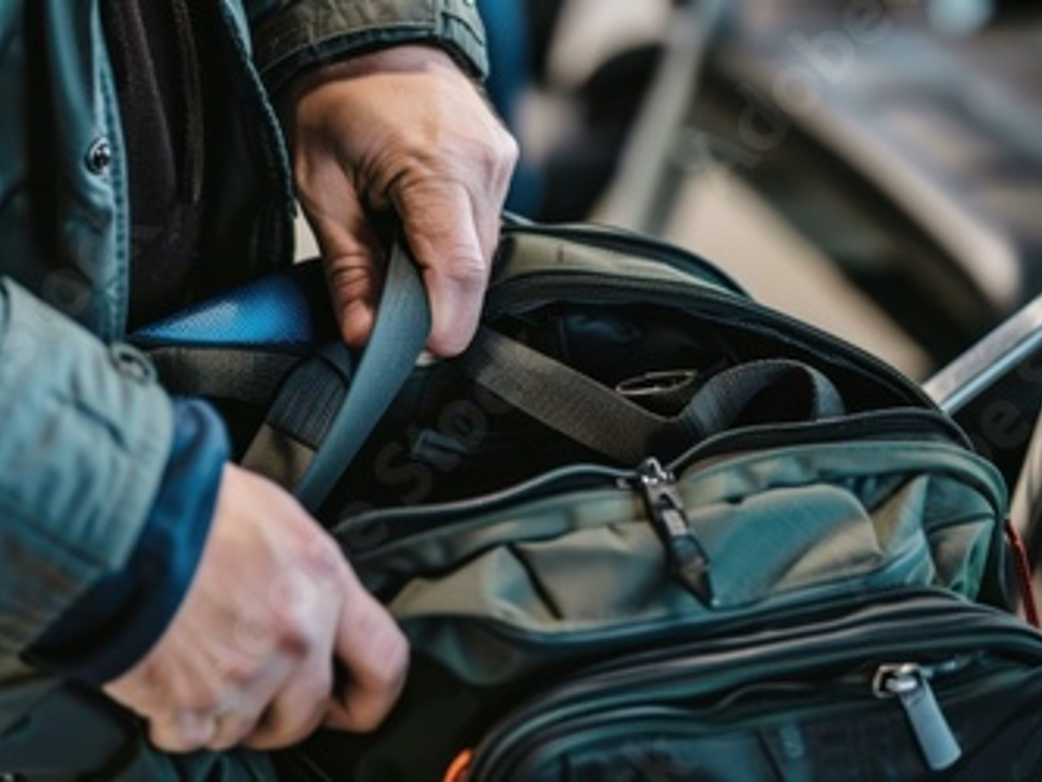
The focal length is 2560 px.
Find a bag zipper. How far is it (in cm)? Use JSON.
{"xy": [633, 480], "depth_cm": 112.2}
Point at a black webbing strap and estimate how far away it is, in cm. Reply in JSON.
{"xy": [633, 420], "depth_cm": 117.6}
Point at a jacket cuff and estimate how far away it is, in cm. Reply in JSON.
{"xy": [23, 492], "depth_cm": 97.7}
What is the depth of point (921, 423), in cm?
118.0
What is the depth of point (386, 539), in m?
1.087
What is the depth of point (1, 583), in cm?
98.3
